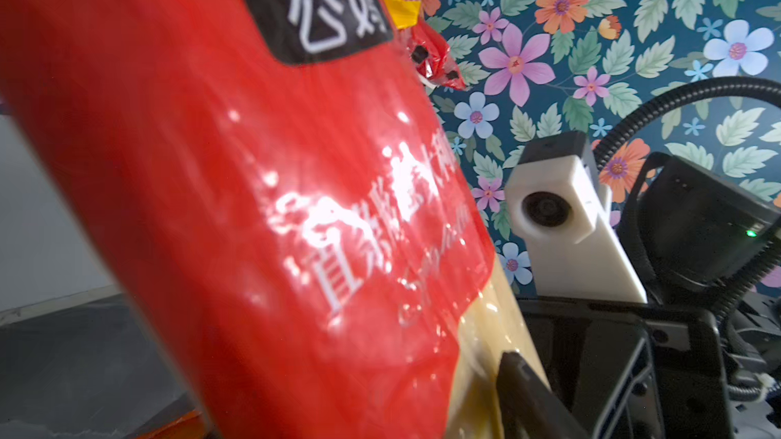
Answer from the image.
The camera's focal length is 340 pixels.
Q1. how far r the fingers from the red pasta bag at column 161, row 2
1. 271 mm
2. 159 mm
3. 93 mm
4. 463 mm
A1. 3

